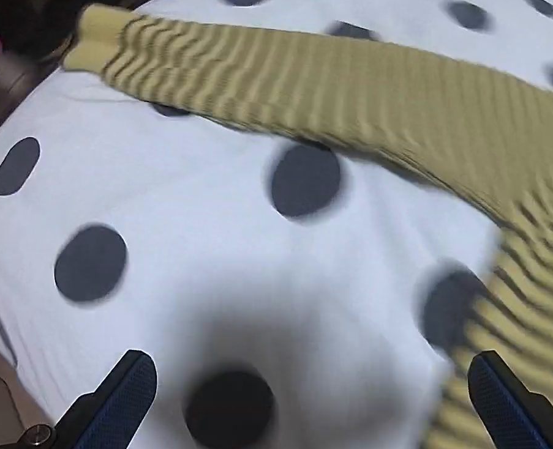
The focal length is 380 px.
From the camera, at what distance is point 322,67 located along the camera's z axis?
1.049 ft

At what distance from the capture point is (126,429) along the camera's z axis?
8.9cm

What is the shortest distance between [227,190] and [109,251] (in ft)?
0.338

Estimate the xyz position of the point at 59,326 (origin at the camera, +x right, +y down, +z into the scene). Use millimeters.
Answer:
(-172, 77, 254)

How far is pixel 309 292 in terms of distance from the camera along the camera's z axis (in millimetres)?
252

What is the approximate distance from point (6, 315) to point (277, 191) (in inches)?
10.32

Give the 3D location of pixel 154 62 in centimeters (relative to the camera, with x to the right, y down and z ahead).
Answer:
(-12.0, -15.7, 32.9)

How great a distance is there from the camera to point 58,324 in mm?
255

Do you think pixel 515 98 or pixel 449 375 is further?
pixel 515 98

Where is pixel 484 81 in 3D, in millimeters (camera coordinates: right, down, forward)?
(200, -145, 311)

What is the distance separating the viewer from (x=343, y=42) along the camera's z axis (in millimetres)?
332

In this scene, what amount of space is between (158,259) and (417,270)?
0.612ft

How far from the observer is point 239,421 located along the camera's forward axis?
0.725 ft

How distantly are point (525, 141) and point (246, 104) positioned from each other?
253 mm

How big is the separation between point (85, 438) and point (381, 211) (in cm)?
24.4

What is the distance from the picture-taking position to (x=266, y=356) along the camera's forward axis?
23.7 centimetres

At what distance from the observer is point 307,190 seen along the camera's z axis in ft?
0.927

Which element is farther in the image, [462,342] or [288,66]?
[288,66]

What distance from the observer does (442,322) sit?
23.4 centimetres

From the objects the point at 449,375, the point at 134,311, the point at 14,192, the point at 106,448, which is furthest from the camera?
the point at 14,192

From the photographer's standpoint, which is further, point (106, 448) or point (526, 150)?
point (526, 150)

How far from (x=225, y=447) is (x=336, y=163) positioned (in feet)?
0.733

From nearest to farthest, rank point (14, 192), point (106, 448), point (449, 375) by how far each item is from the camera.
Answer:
point (106, 448)
point (449, 375)
point (14, 192)
